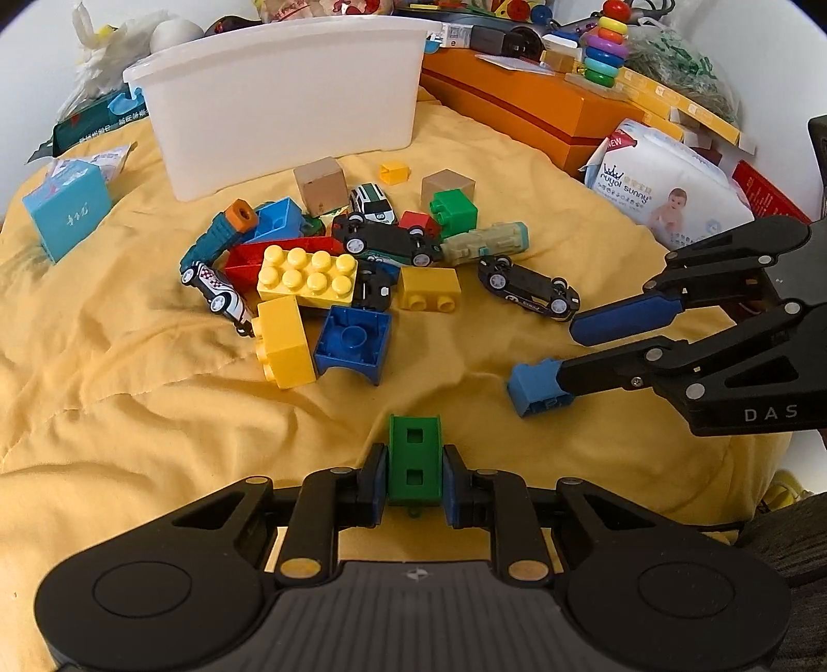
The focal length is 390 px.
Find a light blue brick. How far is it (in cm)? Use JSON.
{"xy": [535, 388], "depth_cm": 17.6}
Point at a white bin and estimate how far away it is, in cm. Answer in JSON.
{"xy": [282, 104], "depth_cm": 25.1}
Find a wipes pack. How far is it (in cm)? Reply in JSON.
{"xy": [667, 186], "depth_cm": 26.3}
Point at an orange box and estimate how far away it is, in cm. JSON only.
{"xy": [517, 109], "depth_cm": 35.8}
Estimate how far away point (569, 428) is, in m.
0.180
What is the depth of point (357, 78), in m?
0.261
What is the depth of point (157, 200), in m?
0.273
